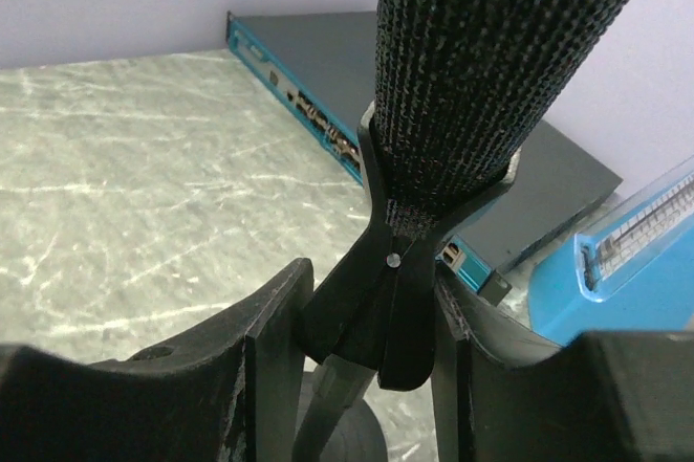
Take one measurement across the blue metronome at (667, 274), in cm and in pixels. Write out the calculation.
Physical size: about 9.9 cm
Edge pixels: (620, 205), (693, 312)
Size in pixels = sqrt((693 - 620)^2 + (312 - 205)^2) = 130 px
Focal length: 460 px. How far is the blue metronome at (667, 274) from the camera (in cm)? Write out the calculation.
Distance = focal length * physical size / size in pixels = 460 * 9.9 / 130 = 35.0 cm
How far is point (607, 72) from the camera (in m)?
0.562
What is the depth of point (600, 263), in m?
0.380
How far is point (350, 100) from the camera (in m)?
0.509
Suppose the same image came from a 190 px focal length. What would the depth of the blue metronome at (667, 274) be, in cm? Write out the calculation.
Distance = focal length * physical size / size in pixels = 190 * 9.9 / 130 = 14.5 cm
